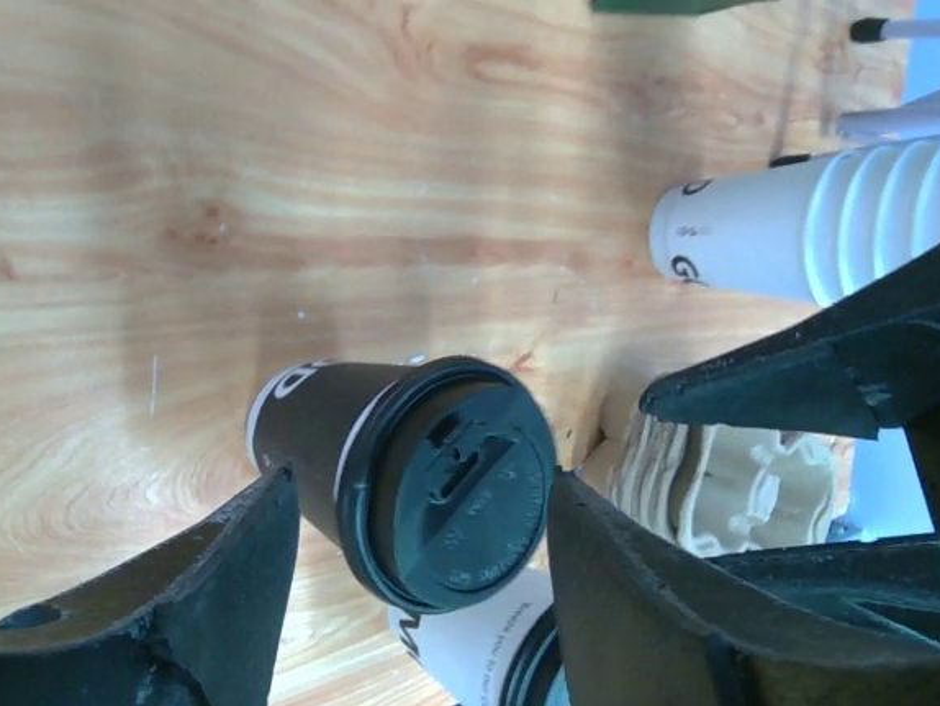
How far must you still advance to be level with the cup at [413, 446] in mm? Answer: about 44 mm
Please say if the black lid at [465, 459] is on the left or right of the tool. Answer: right
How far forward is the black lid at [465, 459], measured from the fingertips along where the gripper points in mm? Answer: about 50 mm
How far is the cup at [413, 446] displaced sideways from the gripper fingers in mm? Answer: 3 mm to the left
